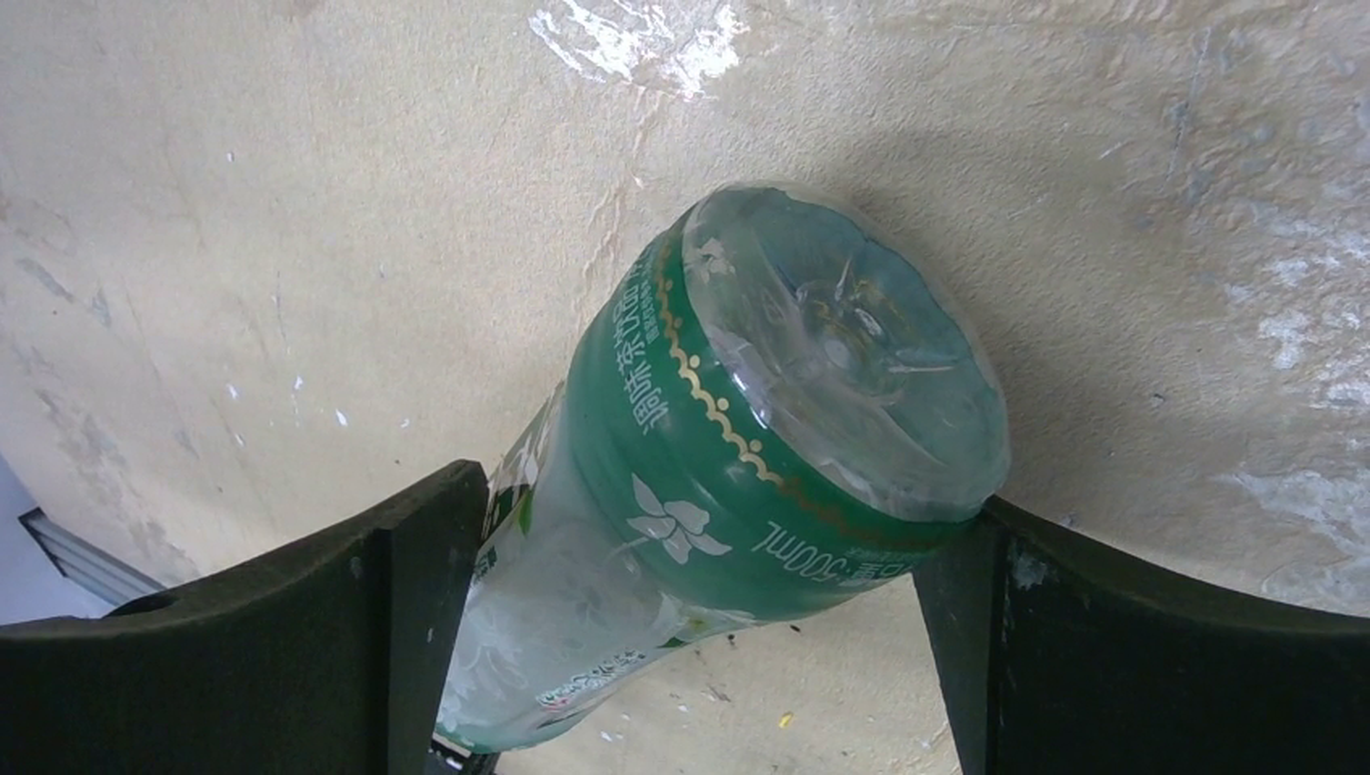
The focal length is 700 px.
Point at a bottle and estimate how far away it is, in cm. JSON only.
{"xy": [758, 452], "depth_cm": 8.9}
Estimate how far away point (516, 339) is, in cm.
18.9
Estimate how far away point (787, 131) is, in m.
0.126
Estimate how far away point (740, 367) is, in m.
0.089
